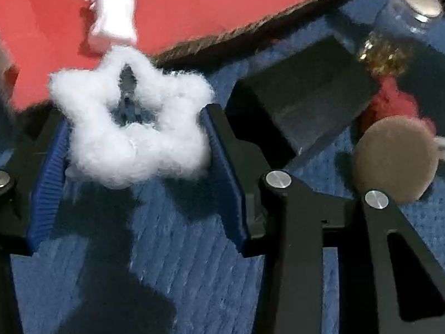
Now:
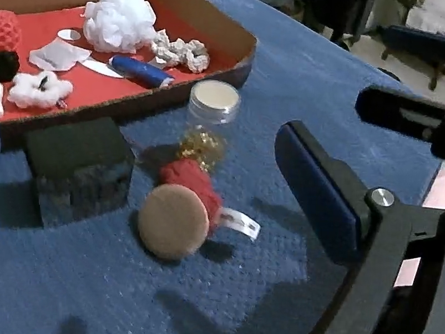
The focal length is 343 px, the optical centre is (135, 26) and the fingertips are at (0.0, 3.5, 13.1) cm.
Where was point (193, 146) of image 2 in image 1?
[382, 61]
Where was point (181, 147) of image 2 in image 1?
[370, 64]
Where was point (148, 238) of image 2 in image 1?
[367, 185]
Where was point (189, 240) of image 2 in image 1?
[419, 182]
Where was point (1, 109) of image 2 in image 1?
[133, 33]
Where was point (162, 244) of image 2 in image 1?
[386, 191]
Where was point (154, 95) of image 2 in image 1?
out of view
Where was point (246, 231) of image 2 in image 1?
out of view
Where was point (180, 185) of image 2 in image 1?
[402, 115]
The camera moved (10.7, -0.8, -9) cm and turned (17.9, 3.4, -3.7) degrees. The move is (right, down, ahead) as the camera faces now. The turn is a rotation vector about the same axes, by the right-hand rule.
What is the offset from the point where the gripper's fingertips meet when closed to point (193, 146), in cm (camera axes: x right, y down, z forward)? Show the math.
Match in image 1: (382, 61)
Lens distortion: too large to triangulate
Estimated depth ≈ 26.3 cm
Right of the camera ≈ 4.7 cm
Down from the camera ≈ 9.7 cm
Offset = (right, down, depth) - fingertips = (4.7, 9.7, 26.3) - (0.0, 3.5, 13.1) = (4.7, 6.2, 13.2) cm
Would closing now pinch that exact spot? no
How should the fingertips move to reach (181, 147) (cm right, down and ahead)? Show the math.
Match in image 1: (370, 64)
Lens distortion: too large to triangulate
Estimated depth ≈ 27.8 cm
Right of the camera ≈ 4.0 cm
Down from the camera ≈ 10.3 cm
Offset = (right, down, depth) - fingertips = (4.0, 10.3, 27.8) - (0.0, 3.5, 13.1) = (4.0, 6.8, 14.7) cm
Would closing now pinch that exact spot? no
